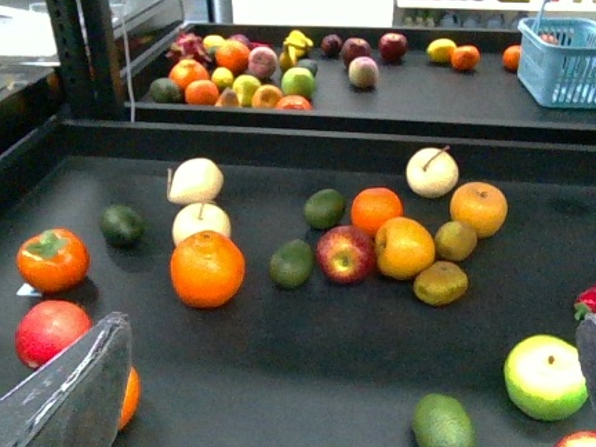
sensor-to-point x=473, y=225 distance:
852 millimetres
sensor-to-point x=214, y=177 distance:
988 millimetres
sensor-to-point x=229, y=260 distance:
727 millimetres
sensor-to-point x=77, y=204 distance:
976 millimetres
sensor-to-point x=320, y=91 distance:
1413 millimetres
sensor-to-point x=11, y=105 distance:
1068 millimetres
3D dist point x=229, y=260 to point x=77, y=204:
398 millimetres
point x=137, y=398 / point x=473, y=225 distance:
547 millimetres
